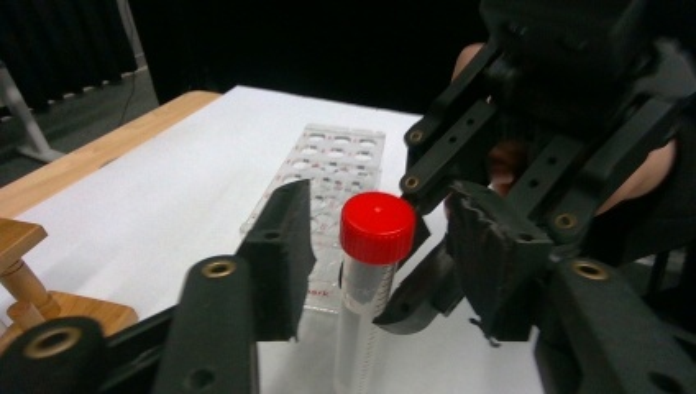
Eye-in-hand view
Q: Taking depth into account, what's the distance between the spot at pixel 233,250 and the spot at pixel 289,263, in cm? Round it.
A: About 25 centimetres.
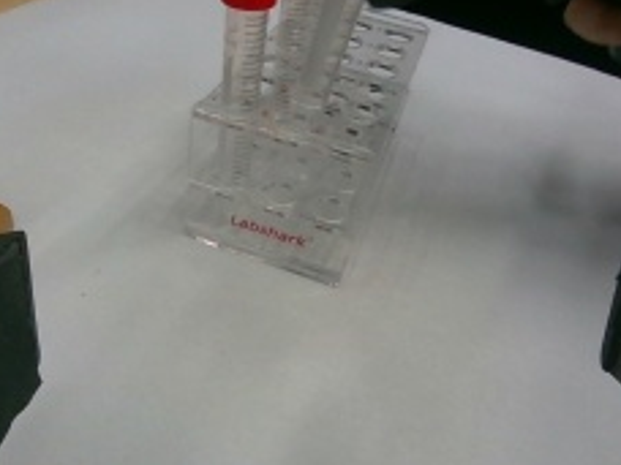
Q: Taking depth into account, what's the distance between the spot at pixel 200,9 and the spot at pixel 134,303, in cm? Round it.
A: About 33 centimetres.
